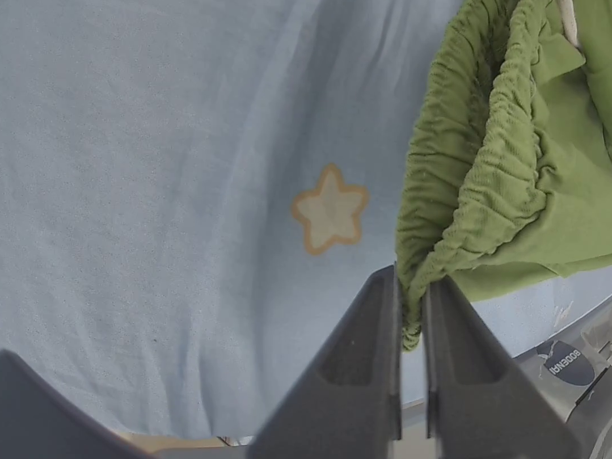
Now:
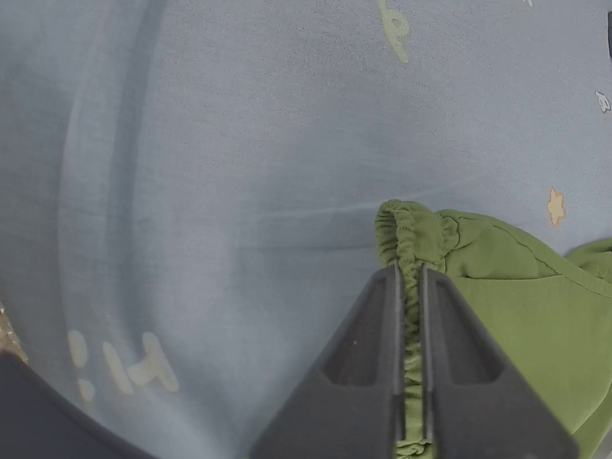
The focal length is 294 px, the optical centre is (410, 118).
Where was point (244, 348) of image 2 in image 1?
out of view
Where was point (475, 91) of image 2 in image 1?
out of view
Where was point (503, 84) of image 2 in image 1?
out of view
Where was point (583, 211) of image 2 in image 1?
out of view
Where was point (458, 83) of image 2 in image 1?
out of view
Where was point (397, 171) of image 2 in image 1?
out of view
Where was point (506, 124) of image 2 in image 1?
out of view
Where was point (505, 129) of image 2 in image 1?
out of view
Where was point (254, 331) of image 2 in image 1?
out of view
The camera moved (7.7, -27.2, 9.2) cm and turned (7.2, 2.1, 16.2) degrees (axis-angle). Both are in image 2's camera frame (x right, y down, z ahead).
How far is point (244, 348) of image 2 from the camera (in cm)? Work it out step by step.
In image 1: out of view, so can't triangulate
Depth by eye ≈ 9.9 cm
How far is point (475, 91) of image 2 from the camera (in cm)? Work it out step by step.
In image 1: out of view, so can't triangulate
Depth by eye ≈ 22.6 cm
